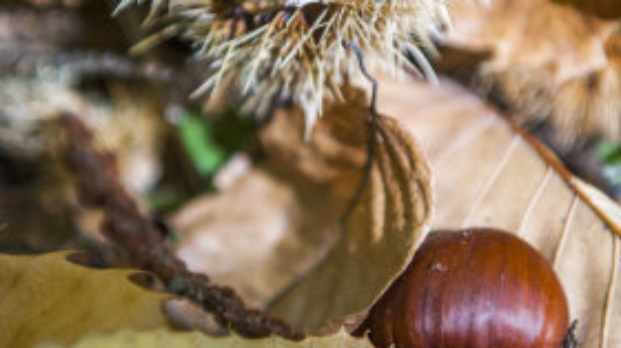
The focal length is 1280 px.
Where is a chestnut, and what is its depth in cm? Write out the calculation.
Pixel: (473, 311)
Edge pixels: (371, 309), (566, 313)
Span in the image = sqrt((566 - 371)^2 + (313 - 309)^2) = 195 px
Real span ≈ 2.9 cm
Distance = focal length * real span / span in the image = 1280 * 2.9 / 195 = 19.0 cm
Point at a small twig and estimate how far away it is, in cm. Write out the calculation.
Pixel: (151, 240)
Edge pixels: (63, 151), (302, 338)
Span in the image = sqrt((302 - 63)^2 + (338 - 151)^2) = 303 px
Real span ≈ 5.1 cm
Distance = focal length * real span / span in the image = 1280 * 5.1 / 303 = 21.5 cm
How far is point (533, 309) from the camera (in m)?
0.190
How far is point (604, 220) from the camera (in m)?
0.206
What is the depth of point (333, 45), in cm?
19.9
